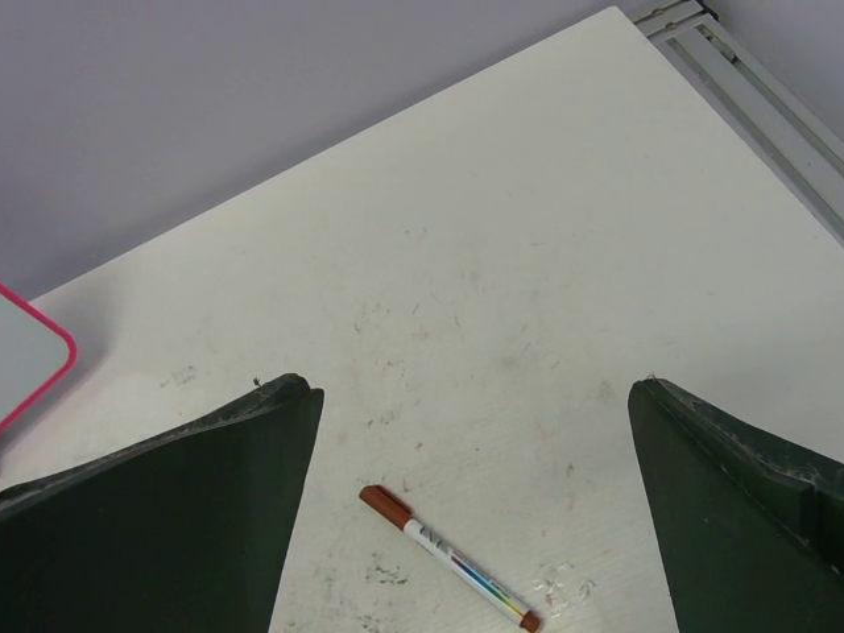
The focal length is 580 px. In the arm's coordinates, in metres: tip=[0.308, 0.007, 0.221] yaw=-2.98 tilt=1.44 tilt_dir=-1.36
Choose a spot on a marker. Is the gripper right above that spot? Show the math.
Marker: at (377, 495)
Where the gripper would land: (605, 540)
Gap right in the picture: about -0.146 m
Gap up in the picture: about 0.036 m
Picture right, in the arm's axes = (cos(yaw), sin(yaw)) = (cos(-2.98), sin(-2.98)) = (-0.987, -0.161)
Picture up, in the arm's axes = (-sin(yaw), cos(yaw)) = (0.161, -0.987)
Move = gap right * picture right + gap up * picture up = -0.146 * (-0.987, -0.161) + 0.036 * (0.161, -0.987) = (0.150, -0.012) m
New position = tip + move = (0.308, 0.007) + (0.150, -0.012) = (0.458, -0.005) m
Length of the move = sqrt(0.150^2 + (-0.012)^2) = 0.150 m
Lined up (within 0.02 m)? 0.150 >= 0.02, so no
